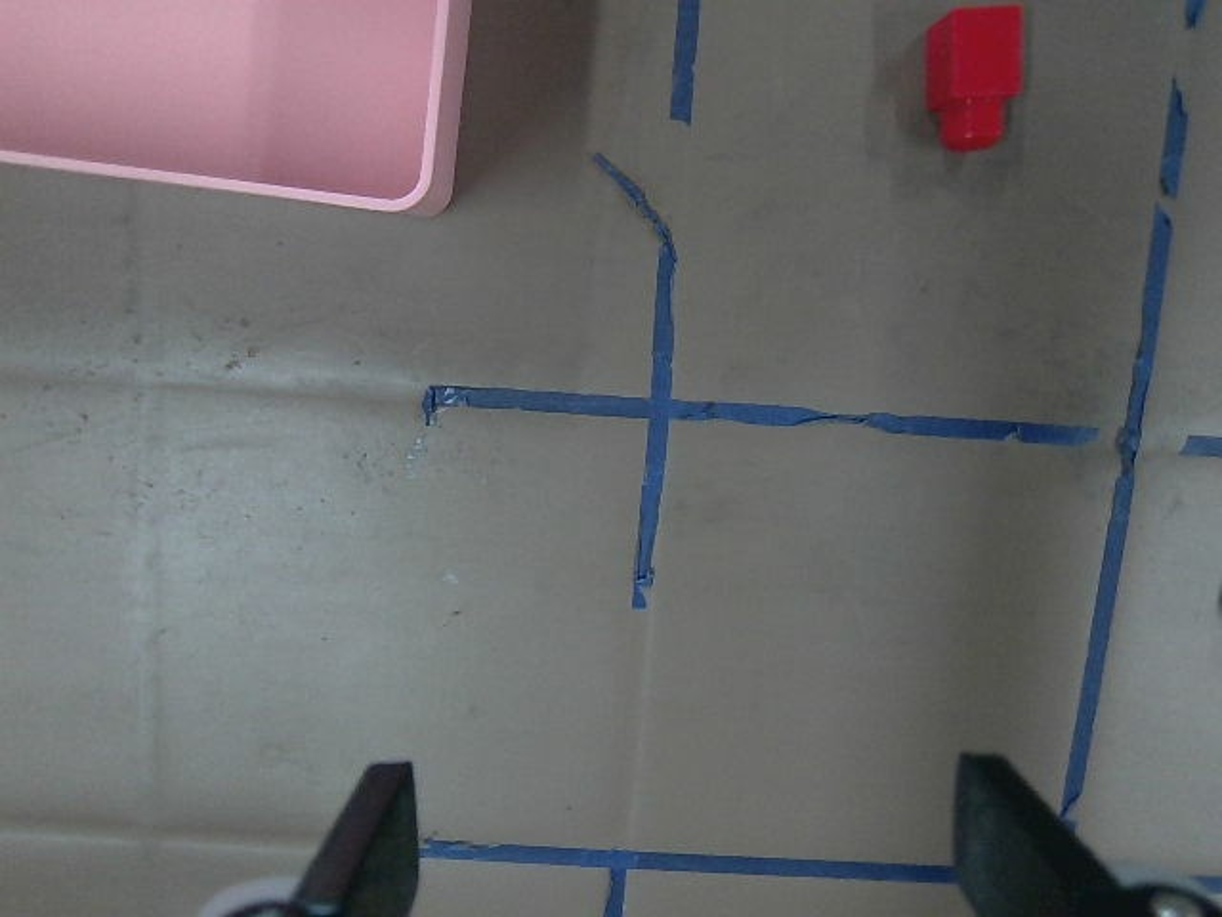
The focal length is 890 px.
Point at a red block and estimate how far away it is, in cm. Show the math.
Pixel: (970, 73)
Endpoints: (927, 78), (1024, 78)
Span in pixels = 1024 - 927 = 97 px
Actual span: about 4.1 cm
Depth = focal length * actual span / span in pixels = 890 * 4.1 / 97 = 37.6 cm
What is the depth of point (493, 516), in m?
0.442
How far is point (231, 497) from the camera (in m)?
0.438
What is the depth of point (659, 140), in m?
0.417
